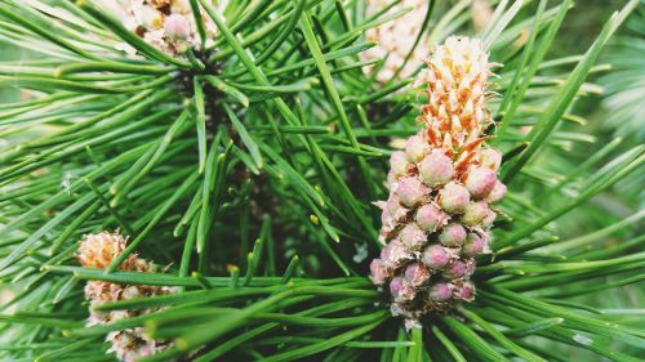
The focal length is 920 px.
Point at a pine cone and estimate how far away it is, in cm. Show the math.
Position in the image: (440, 190)
Endpoints: (417, 323), (466, 40)
Apparent size = √((466 − 417)² + (323 − 40)²) = 287 px
Physical size ≈ 5.2 cm
Depth = focal length × physical size / apparent size = 920 × 5.2 / 287 = 16.7 cm
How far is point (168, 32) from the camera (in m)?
0.17
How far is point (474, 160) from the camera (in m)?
0.17
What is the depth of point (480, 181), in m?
0.16
